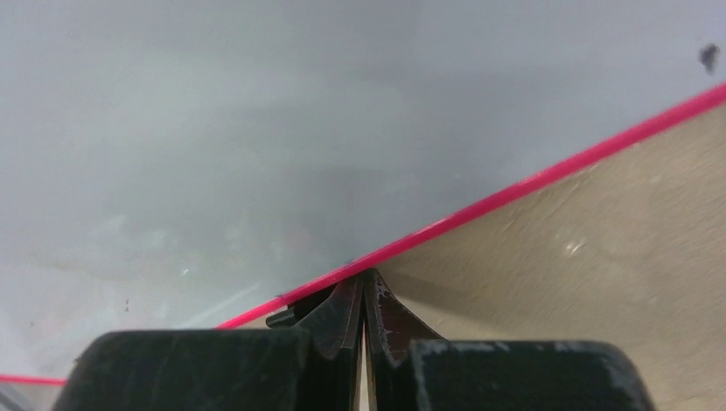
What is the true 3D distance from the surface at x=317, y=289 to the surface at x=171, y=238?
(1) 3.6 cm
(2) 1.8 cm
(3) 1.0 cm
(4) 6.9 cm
(4)
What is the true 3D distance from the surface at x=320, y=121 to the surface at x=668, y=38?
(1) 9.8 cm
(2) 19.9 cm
(1)
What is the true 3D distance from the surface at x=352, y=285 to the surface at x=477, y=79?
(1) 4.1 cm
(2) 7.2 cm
(2)
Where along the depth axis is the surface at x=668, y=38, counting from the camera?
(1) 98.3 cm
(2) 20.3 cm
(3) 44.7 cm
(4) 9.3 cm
(4)
